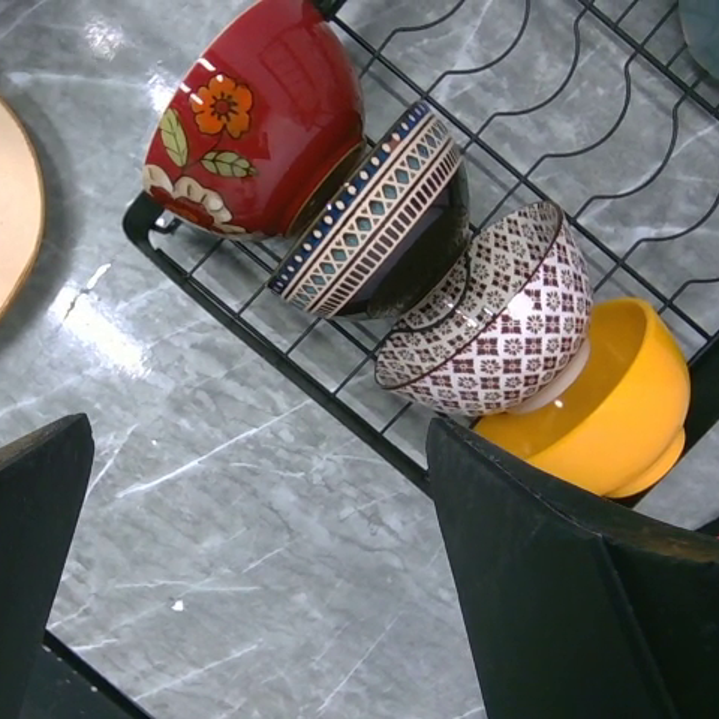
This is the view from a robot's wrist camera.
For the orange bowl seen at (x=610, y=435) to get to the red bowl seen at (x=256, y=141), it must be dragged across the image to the left.
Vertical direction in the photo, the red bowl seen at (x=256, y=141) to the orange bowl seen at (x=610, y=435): down.
